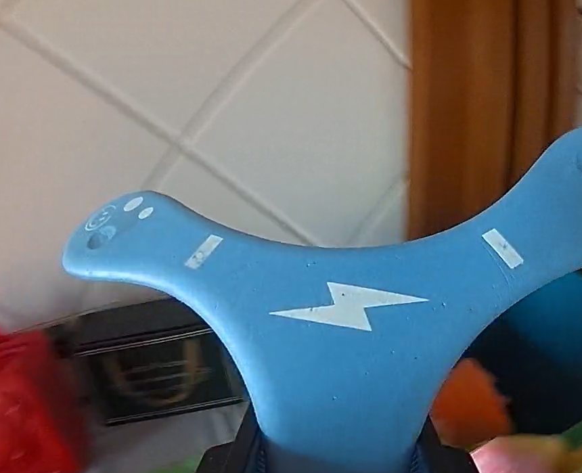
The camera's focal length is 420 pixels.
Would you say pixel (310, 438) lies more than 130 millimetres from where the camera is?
No.
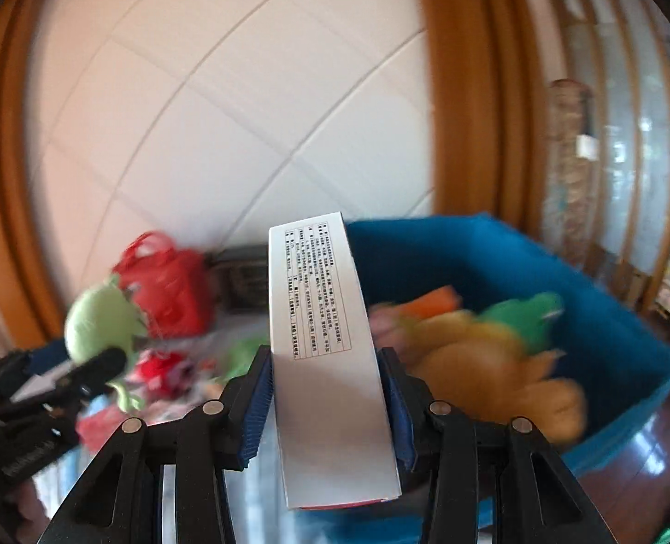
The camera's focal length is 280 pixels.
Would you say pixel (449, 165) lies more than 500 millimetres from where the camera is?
Yes.
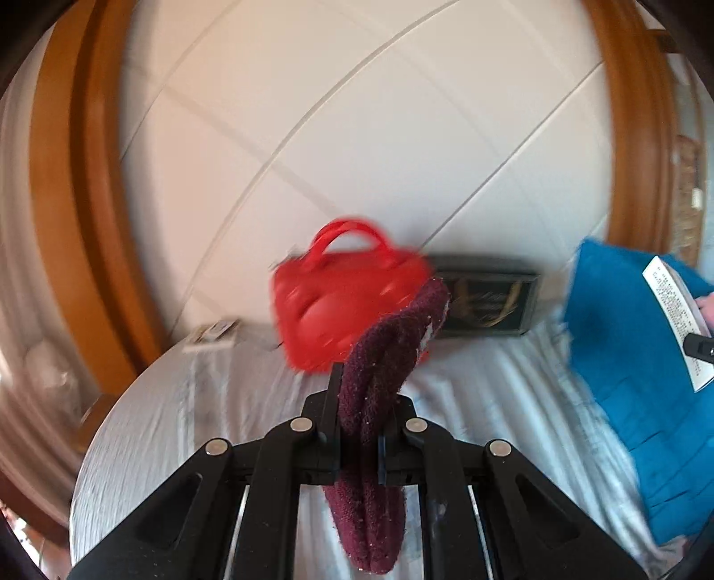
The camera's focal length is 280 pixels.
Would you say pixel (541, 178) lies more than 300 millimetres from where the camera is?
Yes.
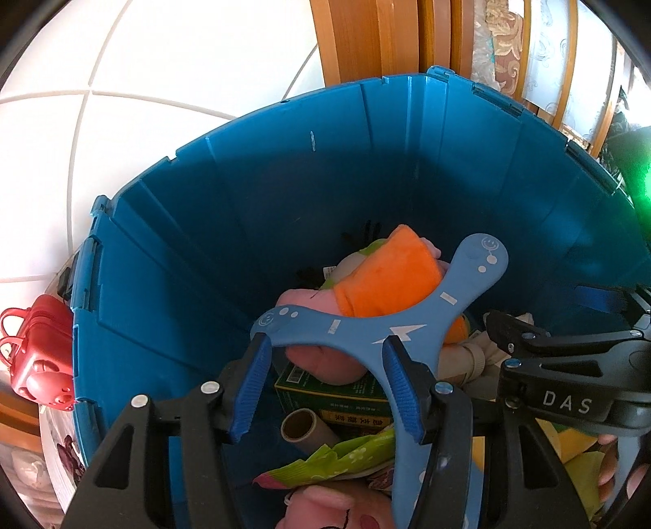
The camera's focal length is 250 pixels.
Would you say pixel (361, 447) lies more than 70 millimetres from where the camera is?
Yes.
